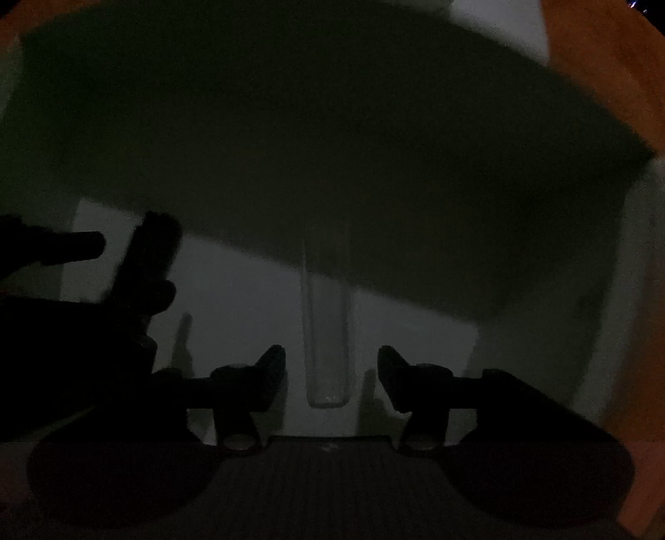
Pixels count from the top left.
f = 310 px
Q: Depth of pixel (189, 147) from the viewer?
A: 9.1 inches
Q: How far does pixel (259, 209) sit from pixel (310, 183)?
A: 1.8 inches
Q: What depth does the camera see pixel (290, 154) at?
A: 9.0 inches
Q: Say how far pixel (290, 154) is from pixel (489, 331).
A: 8.4 inches
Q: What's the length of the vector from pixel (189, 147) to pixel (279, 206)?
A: 4.2 inches
